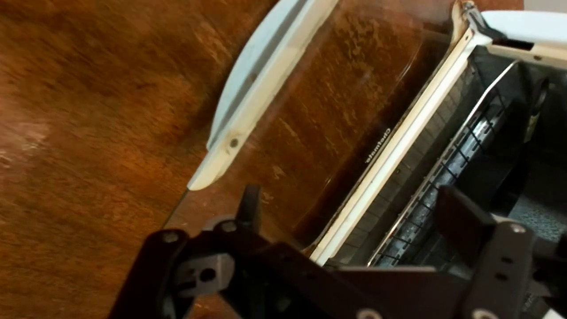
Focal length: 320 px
Prompt: Could you figure out which of point x=41, y=298 and point x=379, y=128 is farther away?
Response: point x=379, y=128

Prompt: depth from camera for point x=256, y=168
Give it in inches.
Response: 10.5

Prompt: Looking at this photo, what's the depth of point x=189, y=13? Give it in inches.
Response: 7.8

